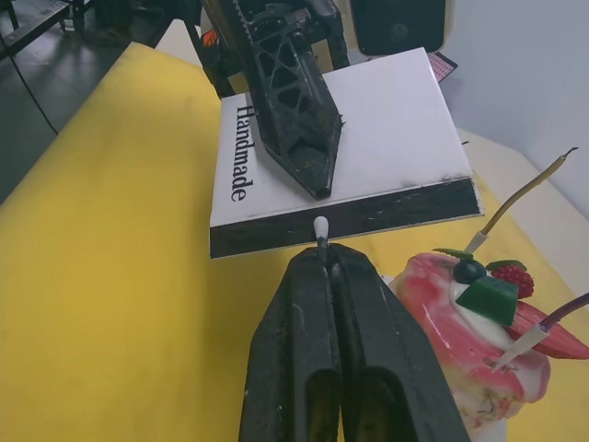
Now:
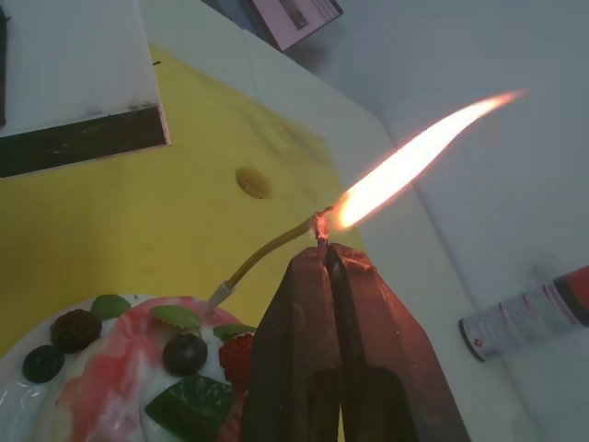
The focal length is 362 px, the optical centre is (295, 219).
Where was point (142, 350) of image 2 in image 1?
[436, 274]
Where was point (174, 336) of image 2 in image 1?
[453, 266]
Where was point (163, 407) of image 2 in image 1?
[468, 300]
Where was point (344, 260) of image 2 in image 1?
on the gripper
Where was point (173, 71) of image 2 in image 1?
hidden
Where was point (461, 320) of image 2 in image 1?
out of view
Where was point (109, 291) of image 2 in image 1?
hidden
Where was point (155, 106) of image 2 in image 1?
moved
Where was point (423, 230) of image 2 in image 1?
out of view
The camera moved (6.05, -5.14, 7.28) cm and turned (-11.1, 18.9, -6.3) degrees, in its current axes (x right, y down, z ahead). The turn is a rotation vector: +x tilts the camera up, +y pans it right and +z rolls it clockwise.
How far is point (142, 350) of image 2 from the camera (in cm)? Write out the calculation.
In image 1: (436, 274)
Lens distortion: small
With the camera's turn undone = (436, 274) rotated by (11.1, -18.9, 6.3) degrees = (307, 209)
Shift in x = 307 - 142 = 165 px
Pixels from centre = 307 - 295 = 12 px
Depth = (focal length · move right - pixels from centre · move ahead) / shift = (362 · 6.05 - 12 · 7.28) / 165 = (2190.1 - 87.36) / 165 = 2102.74 / 165 = 12.7 cm
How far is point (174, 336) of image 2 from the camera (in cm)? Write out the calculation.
In image 1: (453, 266)
Lens distortion: small
With the camera's turn undone = (453, 266) rotated by (11.1, -18.9, 6.3) degrees = (322, 203)
Shift in x = 322 - 174 = 148 px
Pixels from centre = 322 - 295 = 27 px
Depth = (focal length · move right - pixels from centre · move ahead) / shift = (362 · 6.05 - 27 · 7.28) / 148 = (2190.1 - 196.56) / 148 = 1993.54 / 148 = 13.5 cm
